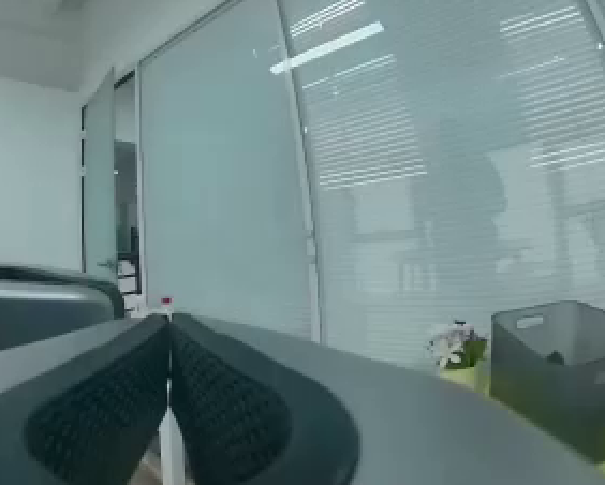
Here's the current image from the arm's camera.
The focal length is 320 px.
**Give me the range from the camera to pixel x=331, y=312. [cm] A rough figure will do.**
134 cm.

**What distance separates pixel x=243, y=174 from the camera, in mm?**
1450 mm.

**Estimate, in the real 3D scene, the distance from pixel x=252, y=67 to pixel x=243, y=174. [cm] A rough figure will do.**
51 cm.

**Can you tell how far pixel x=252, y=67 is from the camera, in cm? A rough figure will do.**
135 cm.

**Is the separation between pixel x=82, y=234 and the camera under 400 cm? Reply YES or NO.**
YES.

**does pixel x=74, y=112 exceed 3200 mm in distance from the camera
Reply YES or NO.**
NO.

